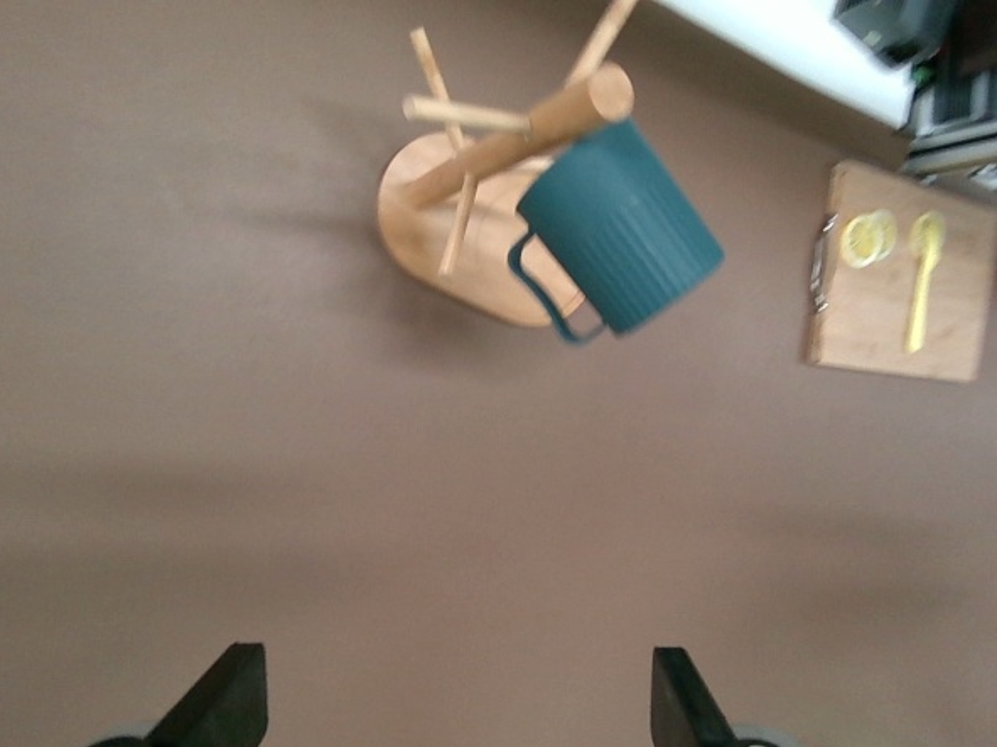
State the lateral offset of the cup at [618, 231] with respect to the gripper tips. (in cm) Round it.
Right 7 cm
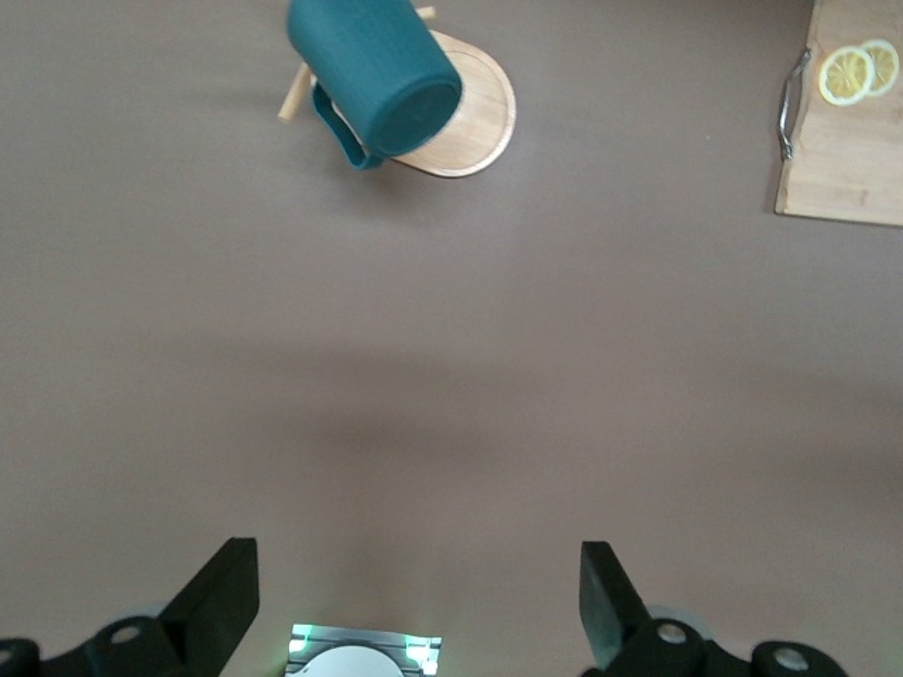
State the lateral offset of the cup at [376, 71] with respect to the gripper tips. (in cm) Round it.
Left 4 cm
